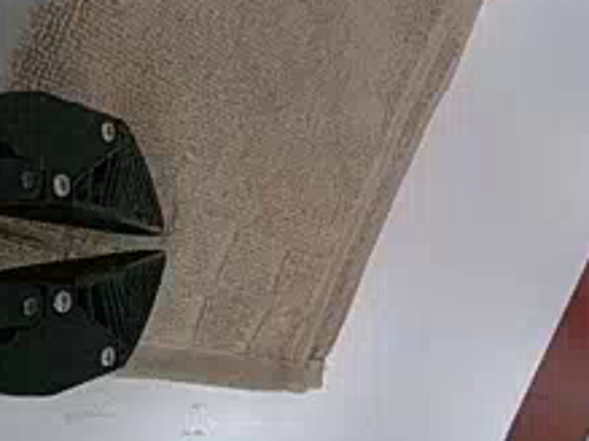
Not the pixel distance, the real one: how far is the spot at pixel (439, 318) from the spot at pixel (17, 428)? about 22.6 cm
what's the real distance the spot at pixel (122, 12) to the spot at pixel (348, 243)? about 13.4 cm
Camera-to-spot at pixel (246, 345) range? about 25.6 cm
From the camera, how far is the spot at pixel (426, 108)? about 27.7 cm
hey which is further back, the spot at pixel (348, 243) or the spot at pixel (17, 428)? the spot at pixel (348, 243)
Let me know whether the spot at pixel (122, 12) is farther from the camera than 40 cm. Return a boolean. false
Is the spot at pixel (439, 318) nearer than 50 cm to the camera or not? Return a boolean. true
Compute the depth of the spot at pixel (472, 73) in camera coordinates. about 30.8 cm
